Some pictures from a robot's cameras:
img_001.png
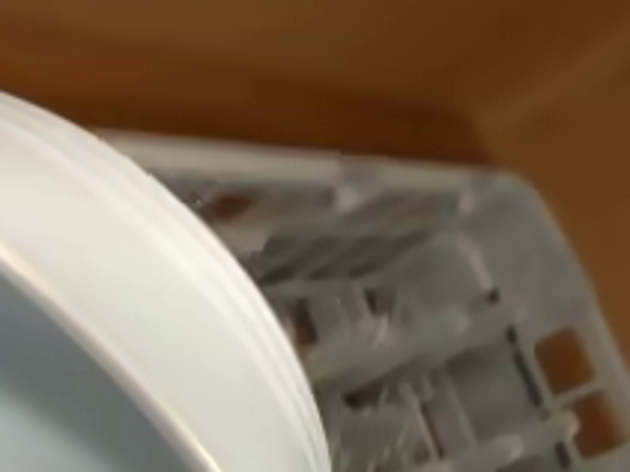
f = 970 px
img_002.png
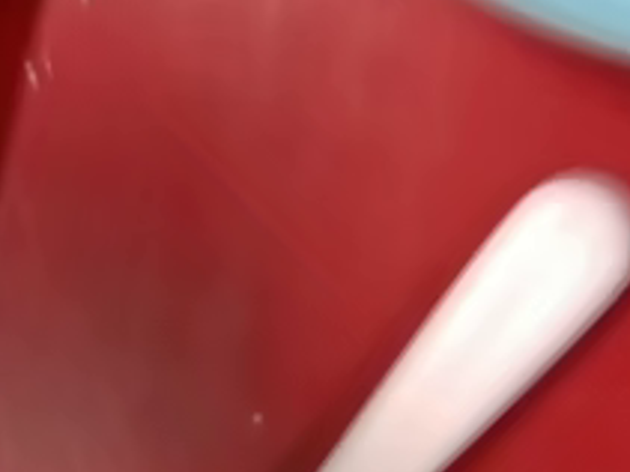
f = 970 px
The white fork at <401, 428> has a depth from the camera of 0.17 metres.
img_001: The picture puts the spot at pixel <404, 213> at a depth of 0.40 metres.
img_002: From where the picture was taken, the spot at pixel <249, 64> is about 0.19 metres away.
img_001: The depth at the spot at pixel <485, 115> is 0.68 metres.
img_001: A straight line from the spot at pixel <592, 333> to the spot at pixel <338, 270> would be 0.12 metres long.
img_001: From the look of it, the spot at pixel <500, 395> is 0.47 metres from the camera.
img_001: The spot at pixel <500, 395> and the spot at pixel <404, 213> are 0.12 metres apart.
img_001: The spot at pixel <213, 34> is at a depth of 0.47 metres.
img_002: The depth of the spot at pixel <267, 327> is 0.19 metres.
